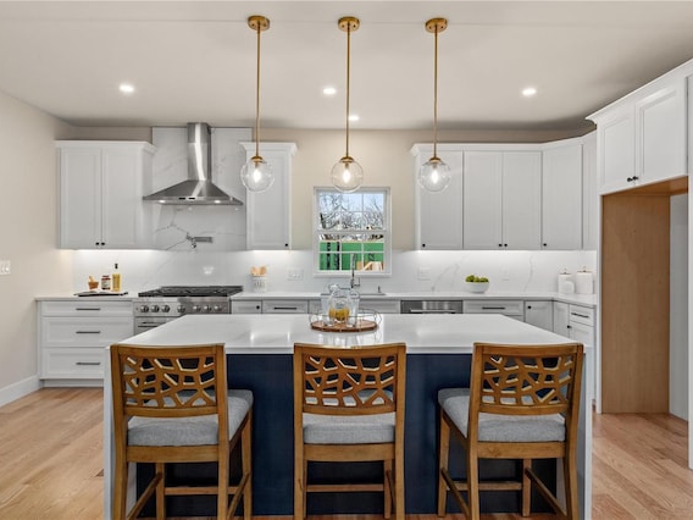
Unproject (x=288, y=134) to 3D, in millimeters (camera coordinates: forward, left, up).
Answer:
(5468, 638, 1376)

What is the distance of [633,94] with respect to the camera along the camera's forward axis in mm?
3645

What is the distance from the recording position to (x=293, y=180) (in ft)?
18.0

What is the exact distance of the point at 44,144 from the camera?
16.1 feet

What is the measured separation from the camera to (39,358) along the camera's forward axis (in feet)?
15.8

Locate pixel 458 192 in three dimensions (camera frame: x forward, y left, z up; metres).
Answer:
(5.22, -1.17, 0.71)

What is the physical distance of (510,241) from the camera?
5255 millimetres

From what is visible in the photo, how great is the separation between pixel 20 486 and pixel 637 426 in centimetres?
423

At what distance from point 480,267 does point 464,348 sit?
11.2 ft

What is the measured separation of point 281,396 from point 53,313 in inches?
135

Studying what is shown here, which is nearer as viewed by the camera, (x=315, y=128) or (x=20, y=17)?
(x=20, y=17)

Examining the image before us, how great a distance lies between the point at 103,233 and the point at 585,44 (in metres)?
4.66

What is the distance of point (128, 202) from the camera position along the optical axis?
16.8ft

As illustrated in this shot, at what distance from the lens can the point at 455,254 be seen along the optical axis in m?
5.56

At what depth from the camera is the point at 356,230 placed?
5.54 metres

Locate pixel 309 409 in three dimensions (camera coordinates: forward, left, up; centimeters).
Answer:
(200, 15, -60)

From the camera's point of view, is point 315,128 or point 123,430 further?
point 315,128

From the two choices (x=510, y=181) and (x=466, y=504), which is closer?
(x=466, y=504)

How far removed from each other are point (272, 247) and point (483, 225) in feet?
7.31

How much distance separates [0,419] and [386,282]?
3729 millimetres

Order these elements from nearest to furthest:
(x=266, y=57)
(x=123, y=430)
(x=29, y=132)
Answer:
(x=123, y=430)
(x=266, y=57)
(x=29, y=132)

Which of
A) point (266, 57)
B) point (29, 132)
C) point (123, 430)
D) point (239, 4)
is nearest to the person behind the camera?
point (123, 430)

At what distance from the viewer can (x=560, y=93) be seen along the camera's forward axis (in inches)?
170
